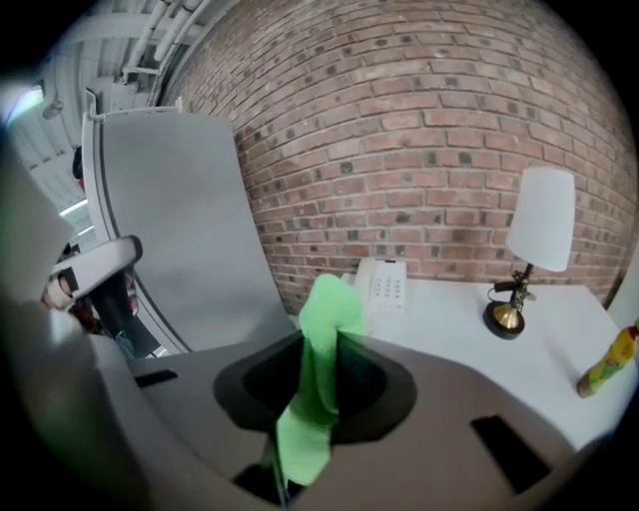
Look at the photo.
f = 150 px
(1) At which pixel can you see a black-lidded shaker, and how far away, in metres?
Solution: not in view
(2) Where in the image do you see a white desk phone, and how far from the camera (in metres)?
Solution: (381, 279), 0.461 m
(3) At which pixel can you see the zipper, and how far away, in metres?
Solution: not in this picture
(4) Point to a bright green cloth.
Solution: (324, 335)
